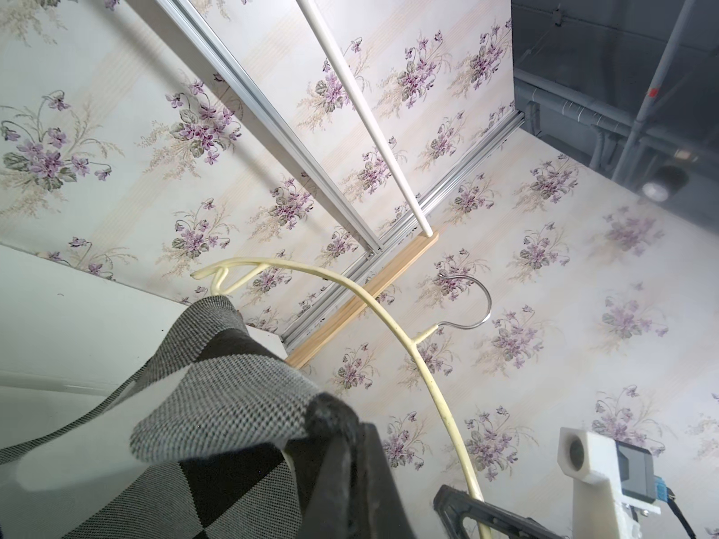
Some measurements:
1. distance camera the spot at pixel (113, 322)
About 46.3 cm.
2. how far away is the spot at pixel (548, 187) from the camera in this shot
About 82.1 cm.
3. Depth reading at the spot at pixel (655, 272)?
About 66.8 cm.
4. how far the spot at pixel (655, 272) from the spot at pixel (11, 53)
About 112.2 cm.
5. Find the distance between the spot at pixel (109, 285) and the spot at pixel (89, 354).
About 14.5 cm.
